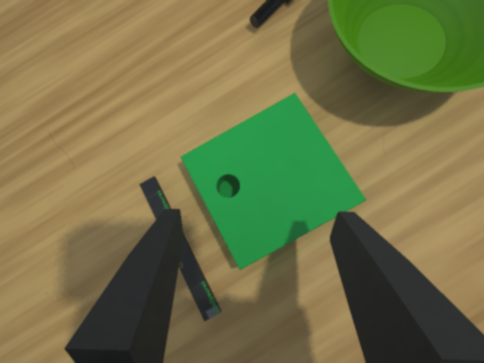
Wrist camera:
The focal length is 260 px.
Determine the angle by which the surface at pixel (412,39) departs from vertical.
about 90°

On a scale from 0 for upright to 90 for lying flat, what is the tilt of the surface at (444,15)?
about 43°

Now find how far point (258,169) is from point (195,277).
about 7cm

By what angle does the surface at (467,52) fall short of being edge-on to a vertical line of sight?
about 42°

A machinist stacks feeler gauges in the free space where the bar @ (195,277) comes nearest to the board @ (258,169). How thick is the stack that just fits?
about 2cm

